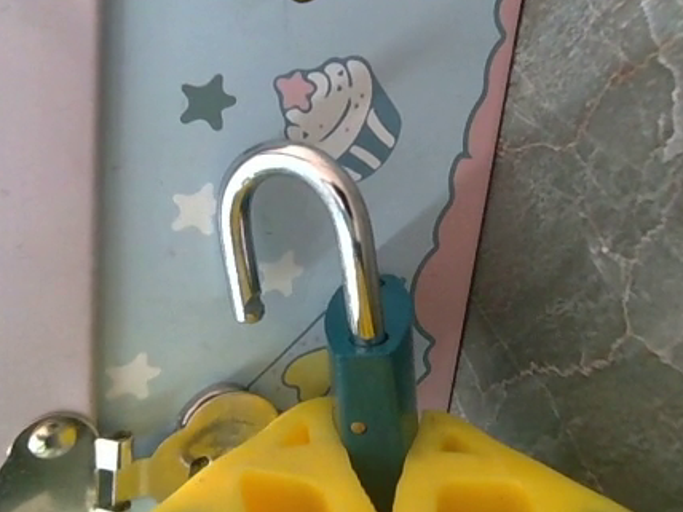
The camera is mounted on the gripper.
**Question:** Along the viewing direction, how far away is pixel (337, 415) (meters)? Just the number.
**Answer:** 0.082

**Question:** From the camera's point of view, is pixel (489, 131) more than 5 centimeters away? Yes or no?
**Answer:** Yes

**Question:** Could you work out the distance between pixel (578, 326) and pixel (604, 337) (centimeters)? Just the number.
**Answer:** 0.5

